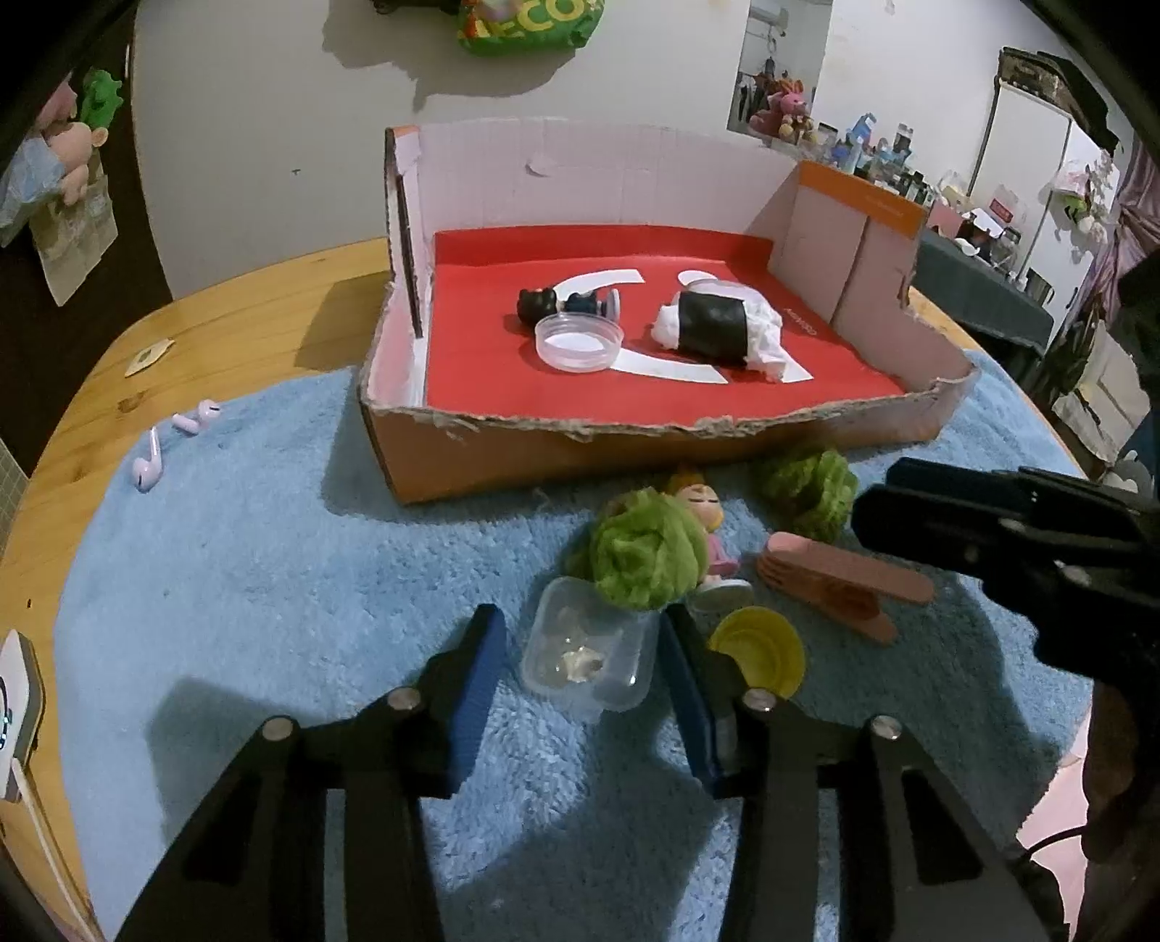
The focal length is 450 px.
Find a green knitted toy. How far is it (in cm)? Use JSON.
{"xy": [646, 551], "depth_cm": 10.6}
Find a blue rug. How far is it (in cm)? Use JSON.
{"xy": [272, 580], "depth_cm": 12.5}
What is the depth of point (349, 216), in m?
0.92
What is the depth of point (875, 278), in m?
0.21
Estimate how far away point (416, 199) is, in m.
0.21
